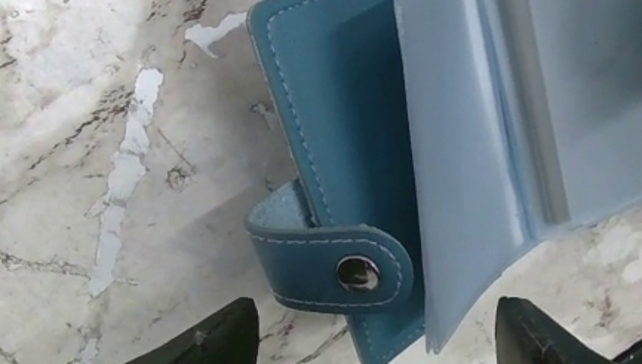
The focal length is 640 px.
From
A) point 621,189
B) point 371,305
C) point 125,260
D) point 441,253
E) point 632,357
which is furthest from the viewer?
point 632,357

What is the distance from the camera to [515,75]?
18.9cm

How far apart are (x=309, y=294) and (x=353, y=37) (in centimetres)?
6.0

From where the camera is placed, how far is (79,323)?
7.30 inches

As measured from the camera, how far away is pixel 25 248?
0.582 feet

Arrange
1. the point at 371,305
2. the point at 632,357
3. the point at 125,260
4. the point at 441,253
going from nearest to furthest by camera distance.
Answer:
the point at 371,305
the point at 441,253
the point at 125,260
the point at 632,357

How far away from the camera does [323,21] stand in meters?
0.148

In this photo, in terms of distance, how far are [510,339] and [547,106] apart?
9.5cm

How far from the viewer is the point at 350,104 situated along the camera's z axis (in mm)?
154

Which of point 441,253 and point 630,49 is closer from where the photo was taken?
point 441,253

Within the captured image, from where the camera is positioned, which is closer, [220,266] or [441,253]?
[441,253]

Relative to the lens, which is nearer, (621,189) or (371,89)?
(371,89)

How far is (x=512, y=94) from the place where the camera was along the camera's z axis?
0.190m

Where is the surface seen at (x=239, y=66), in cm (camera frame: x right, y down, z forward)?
(-2.1, -3.1, 18.0)

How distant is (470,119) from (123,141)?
9.3 centimetres

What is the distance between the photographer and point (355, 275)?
13.8 centimetres

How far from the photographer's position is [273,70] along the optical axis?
0.146 m

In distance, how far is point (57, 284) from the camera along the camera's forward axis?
18.1 cm

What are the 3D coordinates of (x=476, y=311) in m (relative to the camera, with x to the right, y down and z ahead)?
(0.055, 0.045, 0.218)

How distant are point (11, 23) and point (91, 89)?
0.022m

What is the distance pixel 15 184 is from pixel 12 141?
11 millimetres

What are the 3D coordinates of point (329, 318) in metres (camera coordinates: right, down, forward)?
(0.003, 0.044, 0.205)

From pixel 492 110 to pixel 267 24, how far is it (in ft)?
0.255
